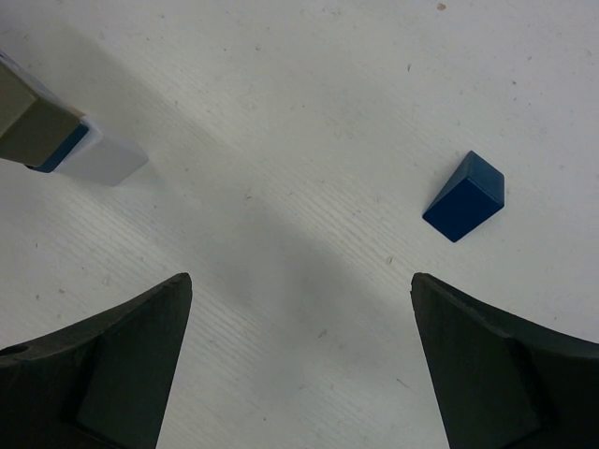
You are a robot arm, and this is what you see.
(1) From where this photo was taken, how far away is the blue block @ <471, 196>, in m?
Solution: Around 0.220 metres
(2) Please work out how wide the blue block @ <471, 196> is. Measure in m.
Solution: Around 0.033 metres
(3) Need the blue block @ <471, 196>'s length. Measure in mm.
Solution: Around 53 millimetres
